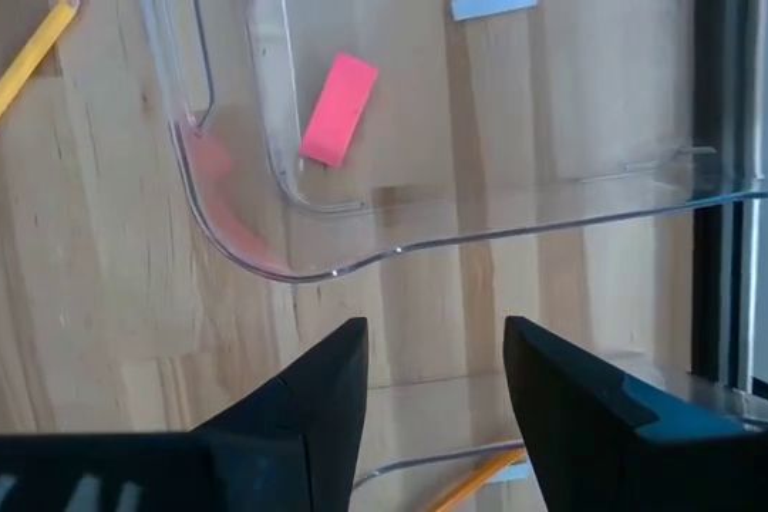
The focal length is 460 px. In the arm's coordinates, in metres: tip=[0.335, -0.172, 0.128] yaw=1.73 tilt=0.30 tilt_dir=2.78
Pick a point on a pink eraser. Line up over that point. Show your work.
Pink eraser: at (353, 73)
Spot straight below the gripper: (378, 266)
Error right in the picture ≈ -0.013 m
Error up in the picture ≈ 0.095 m
Picture right, in the arm's axes = (cos(yaw), sin(yaw)) = (cos(1.73), sin(1.73)) = (-0.159, 0.987)
Picture up, in the arm's axes = (-sin(yaw), cos(yaw)) = (-0.987, -0.159)
Move = error right · picture right + error up · picture up = -0.013 · (-0.159, 0.987) + 0.095 · (-0.987, -0.159) = (-0.092, -0.028) m
Goal = tip + move = (0.335, -0.172) + (-0.092, -0.028) = (0.243, -0.200) m
Length of the move = √((-0.092)² + (-0.028)²) = 0.096 m
Lined up before the move (within 0.02 m)? 0.096 ≥ 0.02, so no
